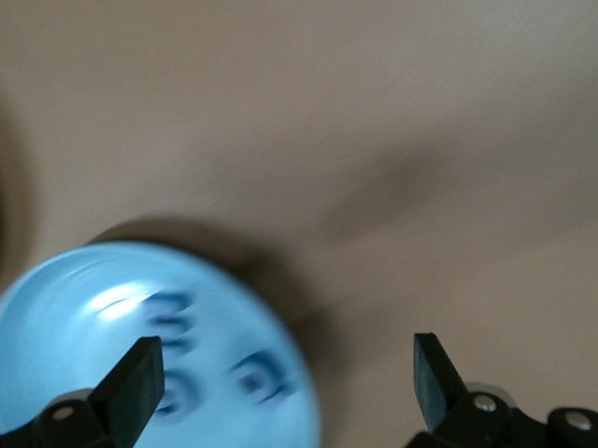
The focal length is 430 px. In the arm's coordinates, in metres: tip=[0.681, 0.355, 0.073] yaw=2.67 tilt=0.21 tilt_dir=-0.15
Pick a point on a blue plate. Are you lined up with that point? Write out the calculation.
Blue plate: at (239, 388)
Spot straight below the gripper: (324, 268)
Offset right in the image: about -0.049 m
Offset up in the image: about -0.073 m
Image right, in the arm's axes = (cos(yaw), sin(yaw)) = (cos(2.67), sin(2.67)) = (-0.891, 0.454)
Image up, in the arm's axes = (-sin(yaw), cos(yaw)) = (-0.454, -0.891)
Move = offset right * image right + offset up * image up = -0.049 * (-0.891, 0.454) + (-0.073) * (-0.454, -0.891) = (0.077, 0.043) m
Goal = tip + move = (0.681, 0.355) + (0.077, 0.043) = (0.758, 0.398) m
Length of the move = sqrt(0.077^2 + 0.043^2) = 0.088 m
Lined up (within 0.02 m)? 0.088 >= 0.02, so no
